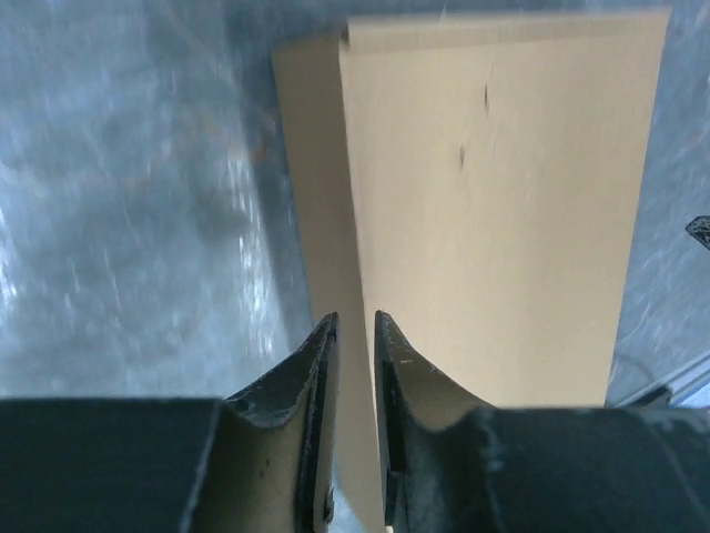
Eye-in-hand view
In the depth comparison of the point at (186, 383) and the point at (256, 39), the closer one is the point at (256, 39).
Along the camera's viewing axis, the point at (412, 334) is 181 millimetres out.
The depth of the point at (304, 222) is 197 millimetres.
With the point at (423, 50) set to zero depth, the point at (152, 328) sits at 41 millimetres.
